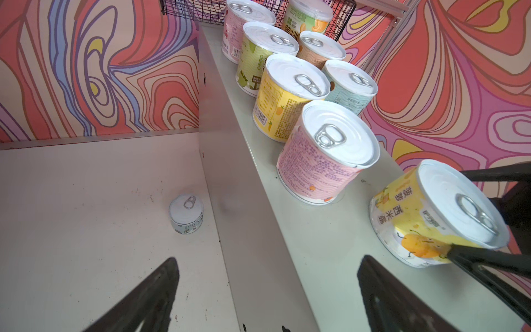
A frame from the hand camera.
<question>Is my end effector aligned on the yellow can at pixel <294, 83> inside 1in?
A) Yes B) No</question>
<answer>B</answer>
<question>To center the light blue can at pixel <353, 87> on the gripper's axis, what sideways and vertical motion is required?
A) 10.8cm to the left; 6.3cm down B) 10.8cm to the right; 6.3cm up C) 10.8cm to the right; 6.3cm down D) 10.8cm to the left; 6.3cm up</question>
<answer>B</answer>
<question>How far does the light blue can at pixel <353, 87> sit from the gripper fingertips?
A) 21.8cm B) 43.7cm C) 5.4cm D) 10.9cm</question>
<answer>A</answer>
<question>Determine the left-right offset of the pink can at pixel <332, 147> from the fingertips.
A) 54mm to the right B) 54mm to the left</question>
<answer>A</answer>
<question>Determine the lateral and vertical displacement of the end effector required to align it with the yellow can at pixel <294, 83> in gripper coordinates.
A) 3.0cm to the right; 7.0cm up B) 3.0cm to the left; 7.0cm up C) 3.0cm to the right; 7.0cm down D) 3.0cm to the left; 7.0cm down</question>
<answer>A</answer>
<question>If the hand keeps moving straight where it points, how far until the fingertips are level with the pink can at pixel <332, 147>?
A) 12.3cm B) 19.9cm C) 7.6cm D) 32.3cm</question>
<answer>C</answer>
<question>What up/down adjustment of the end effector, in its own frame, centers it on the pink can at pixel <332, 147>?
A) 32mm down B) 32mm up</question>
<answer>B</answer>
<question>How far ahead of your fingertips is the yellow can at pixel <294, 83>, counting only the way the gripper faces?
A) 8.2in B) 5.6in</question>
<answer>B</answer>
